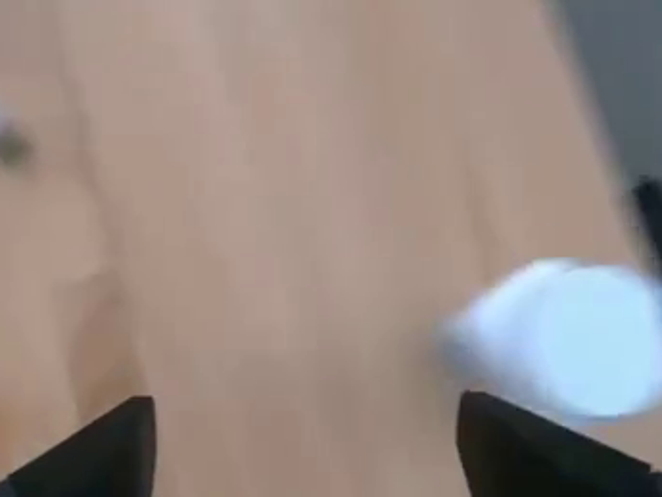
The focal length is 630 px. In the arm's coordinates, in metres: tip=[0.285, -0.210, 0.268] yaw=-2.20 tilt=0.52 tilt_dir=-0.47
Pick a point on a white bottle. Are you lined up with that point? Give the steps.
White bottle: pixel (568, 342)
Spot straight below the gripper: (310, 430)
Error right in the image ≈ 0.064 m
Error up in the image ≈ 0.022 m
Image right, in the arm's axes = (cos(yaw), sin(yaw)) = (cos(-2.20), sin(-2.20)) = (-0.589, -0.808)
Image up, in the arm's axes = (-sin(yaw), cos(yaw)) = (0.808, -0.589)
Move = error right * image right + error up * image up = 0.064 * (-0.589, -0.808) + 0.022 * (0.808, -0.589) = (-0.020, -0.065) m
Target = tip + move = (0.285, -0.210) + (-0.020, -0.065) = (0.265, -0.275) m
Distance to move = sqrt((-0.020)^2 + (-0.065)^2) = 0.068 m
Lined up (within 0.02 m)? 0.068 >= 0.02, so no
